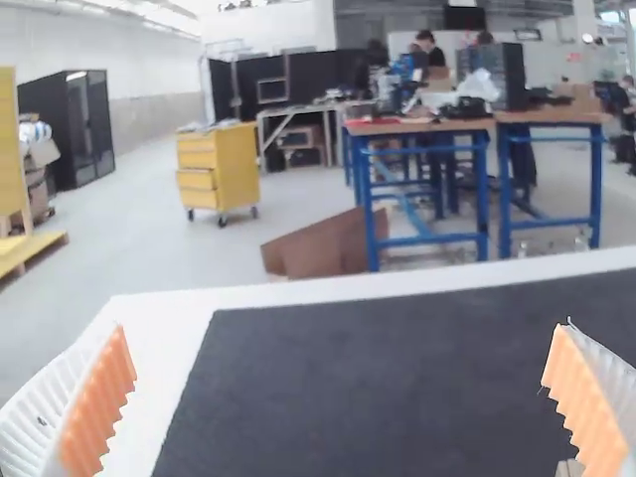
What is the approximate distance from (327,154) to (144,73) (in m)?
4.02

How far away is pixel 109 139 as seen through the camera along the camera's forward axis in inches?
303.52

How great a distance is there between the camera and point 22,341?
8.390 feet

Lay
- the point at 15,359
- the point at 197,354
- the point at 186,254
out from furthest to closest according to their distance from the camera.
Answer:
the point at 186,254 > the point at 15,359 > the point at 197,354

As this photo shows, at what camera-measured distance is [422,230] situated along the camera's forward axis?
345.9 cm

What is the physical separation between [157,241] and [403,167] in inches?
100.32

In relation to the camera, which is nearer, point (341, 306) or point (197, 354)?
point (197, 354)

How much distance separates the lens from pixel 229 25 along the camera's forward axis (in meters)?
7.67

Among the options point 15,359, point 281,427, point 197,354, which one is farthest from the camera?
point 15,359

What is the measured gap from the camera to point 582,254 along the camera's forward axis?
1119mm

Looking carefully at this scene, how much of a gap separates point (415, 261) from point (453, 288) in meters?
2.28

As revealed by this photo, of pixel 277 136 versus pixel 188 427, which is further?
pixel 277 136

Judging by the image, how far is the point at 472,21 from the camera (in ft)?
19.43

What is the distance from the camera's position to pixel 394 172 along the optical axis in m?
5.56

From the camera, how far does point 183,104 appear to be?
950.6 centimetres

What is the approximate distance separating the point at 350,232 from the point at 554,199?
2.19 metres

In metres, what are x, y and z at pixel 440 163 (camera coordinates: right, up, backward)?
(0.782, 0.678, -4.291)

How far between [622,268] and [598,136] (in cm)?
239.3

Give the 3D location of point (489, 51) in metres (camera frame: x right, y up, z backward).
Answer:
(0.838, 1.127, -2.856)

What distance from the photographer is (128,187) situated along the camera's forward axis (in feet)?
22.79

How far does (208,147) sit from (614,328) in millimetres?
4172

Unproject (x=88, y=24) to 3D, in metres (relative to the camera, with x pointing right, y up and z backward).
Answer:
(-3.946, 3.485, -6.967)

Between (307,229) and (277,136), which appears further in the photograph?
(277,136)
